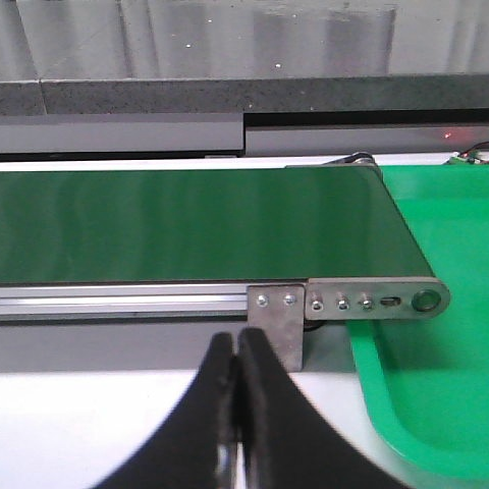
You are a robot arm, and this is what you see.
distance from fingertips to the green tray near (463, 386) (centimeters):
23.9
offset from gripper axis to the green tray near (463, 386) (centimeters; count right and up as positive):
13.4, -12.3
